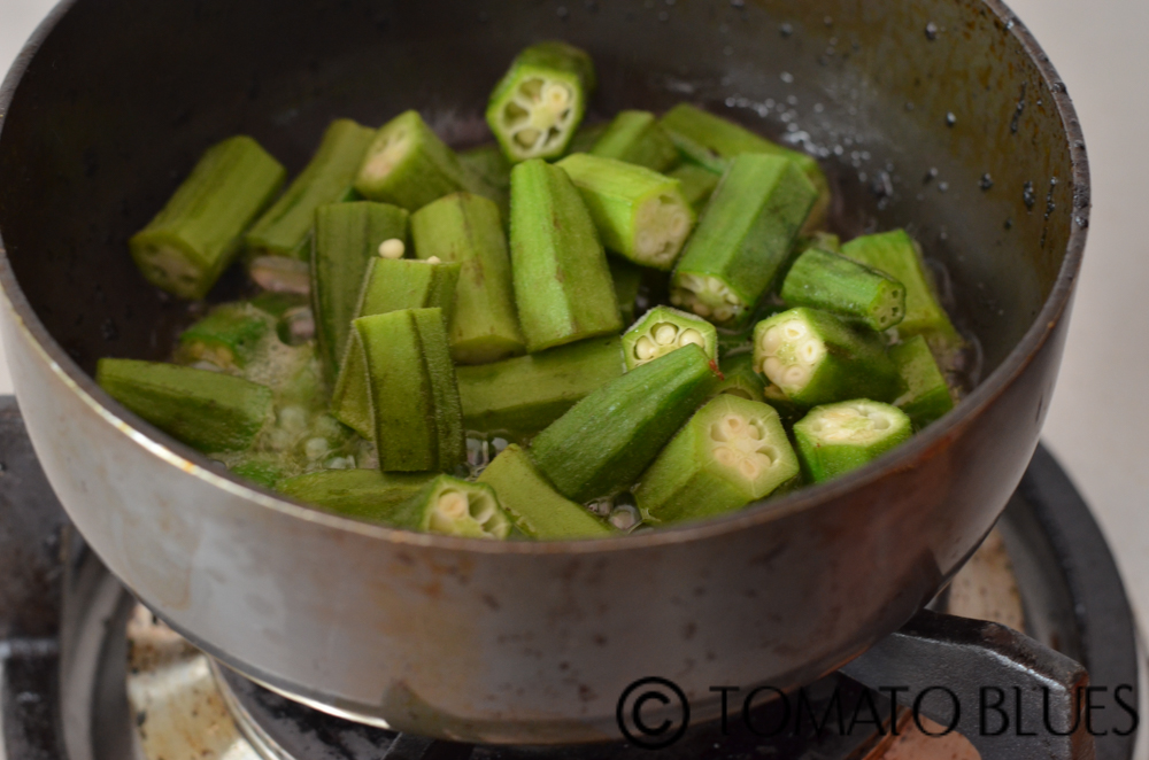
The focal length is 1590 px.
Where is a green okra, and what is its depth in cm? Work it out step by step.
Pixel: (556, 261)
Edges: (536, 160), (575, 341)
Span in pixels = √((575 - 536)² + (341 - 160)²) = 185 px
Physical span ≈ 3.5 cm
Depth = focal length × physical span / span in pixels = 1590 × 3.5 / 185 = 30.1 cm
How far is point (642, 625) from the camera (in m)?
0.21
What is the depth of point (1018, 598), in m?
0.32
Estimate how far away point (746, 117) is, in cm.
35.4
